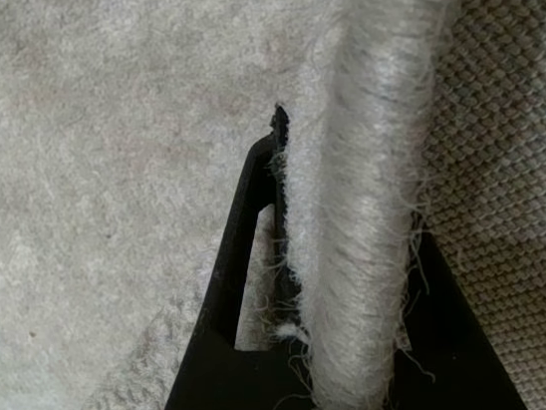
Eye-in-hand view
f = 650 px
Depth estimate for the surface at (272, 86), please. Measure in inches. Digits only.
10.1
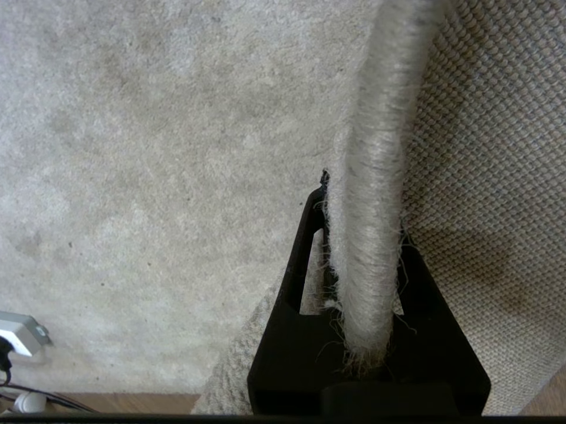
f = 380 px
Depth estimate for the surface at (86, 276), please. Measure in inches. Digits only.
17.4
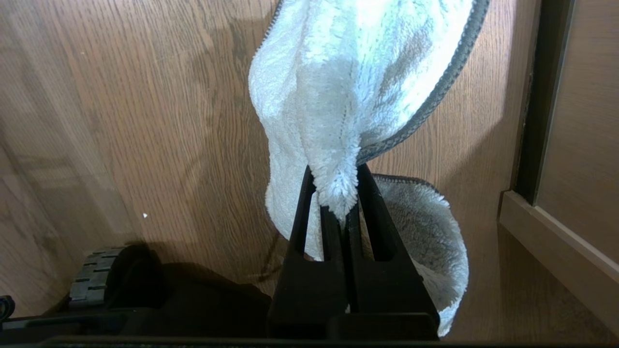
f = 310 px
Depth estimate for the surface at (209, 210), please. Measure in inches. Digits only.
20.2
